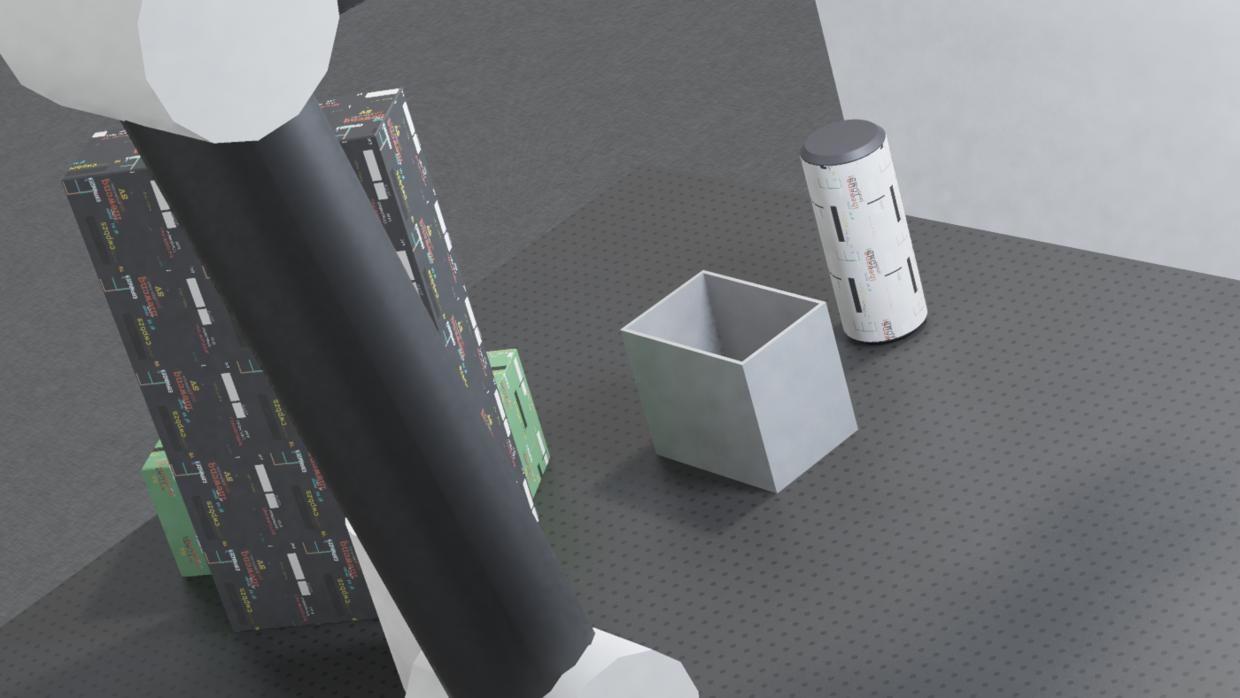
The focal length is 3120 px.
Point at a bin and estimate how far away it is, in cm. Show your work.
Pixel: (747, 400)
Edges: (644, 409), (838, 353)
Span in pixels = sqrt((838 - 644)^2 + (409 - 353)^2) = 202 px
True span: about 12.4 cm
Depth = focal length * true span / span in pixels = 3120 * 12.4 / 202 = 191.5 cm
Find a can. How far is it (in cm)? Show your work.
Pixel: (864, 231)
Edges: (837, 121), (892, 342)
Span in pixels = sqrt((892 - 837)^2 + (342 - 121)^2) = 228 px
True span: about 14.1 cm
Depth = focal length * true span / span in pixels = 3120 * 14.1 / 228 = 192.9 cm
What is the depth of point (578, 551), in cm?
181.1
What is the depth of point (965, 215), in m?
2.361
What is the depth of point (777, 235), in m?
2.085
